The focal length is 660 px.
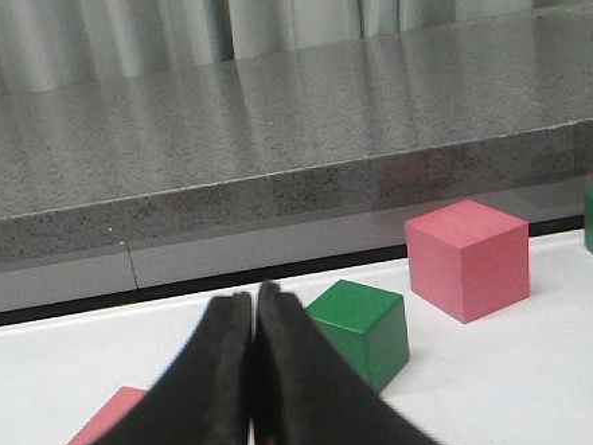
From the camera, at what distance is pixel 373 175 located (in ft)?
1.771

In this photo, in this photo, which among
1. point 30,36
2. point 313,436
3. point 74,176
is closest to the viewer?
point 313,436

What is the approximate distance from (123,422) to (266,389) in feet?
0.093

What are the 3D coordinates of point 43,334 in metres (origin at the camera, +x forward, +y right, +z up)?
(0.542, -0.209, -0.092)

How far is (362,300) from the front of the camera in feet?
1.404

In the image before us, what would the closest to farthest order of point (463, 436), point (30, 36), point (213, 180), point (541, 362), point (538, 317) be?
1. point (463, 436)
2. point (541, 362)
3. point (538, 317)
4. point (213, 180)
5. point (30, 36)

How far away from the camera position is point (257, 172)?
0.537m

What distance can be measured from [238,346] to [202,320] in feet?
0.040

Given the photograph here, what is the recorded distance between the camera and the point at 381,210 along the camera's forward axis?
21.95 inches

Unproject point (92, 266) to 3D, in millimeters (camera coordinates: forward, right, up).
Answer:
(554, -174, -38)

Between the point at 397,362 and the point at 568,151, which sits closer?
the point at 397,362

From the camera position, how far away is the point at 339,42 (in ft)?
3.627

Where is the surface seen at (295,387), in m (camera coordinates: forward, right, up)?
(0.086, 0.000, -0.021)

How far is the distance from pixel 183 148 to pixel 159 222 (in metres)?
0.123

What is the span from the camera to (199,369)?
0.091 meters

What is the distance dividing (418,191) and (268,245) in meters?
0.134

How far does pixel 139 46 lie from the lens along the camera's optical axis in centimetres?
107.9

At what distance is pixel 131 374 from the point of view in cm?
47.4

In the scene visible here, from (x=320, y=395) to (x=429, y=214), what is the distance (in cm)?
44.0

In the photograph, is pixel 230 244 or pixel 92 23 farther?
pixel 92 23

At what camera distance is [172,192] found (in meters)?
0.527

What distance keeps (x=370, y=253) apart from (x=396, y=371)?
0.527ft

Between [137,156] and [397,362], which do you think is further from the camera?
[137,156]
